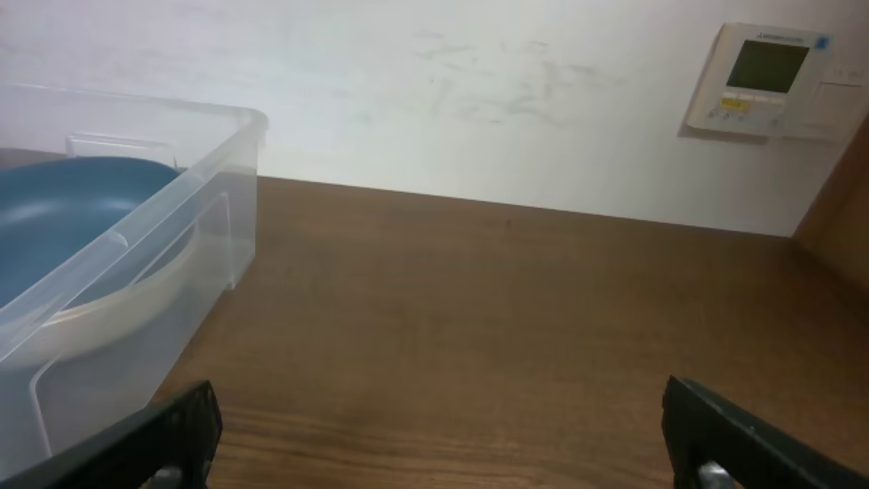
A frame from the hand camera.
Left/right offset of the container at (88, 359) with respect to the end effector, in mm? Just the number. Positive means right.
-164
Looking down the gripper's axis, how far ahead of the tips is the container at (88, 359), in mm? Just the number.
93
